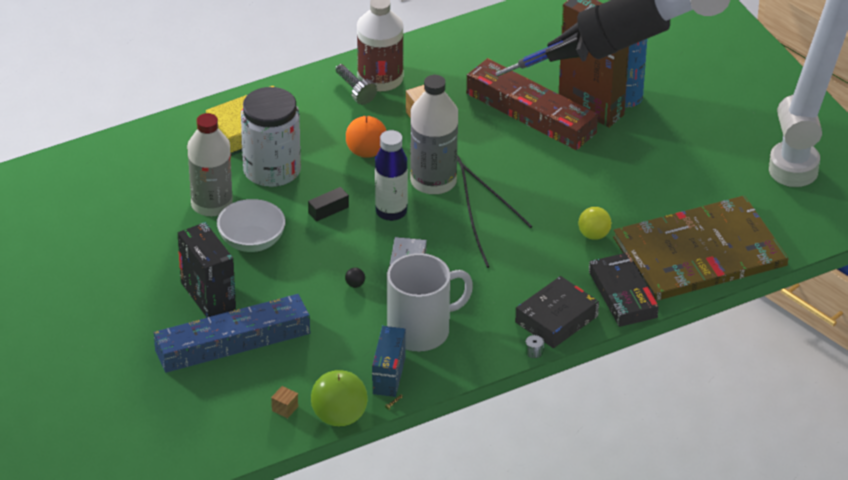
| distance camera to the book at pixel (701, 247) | 4.06 m |
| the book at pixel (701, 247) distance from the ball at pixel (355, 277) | 0.49 m |
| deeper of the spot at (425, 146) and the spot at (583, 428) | The spot at (583, 428) |
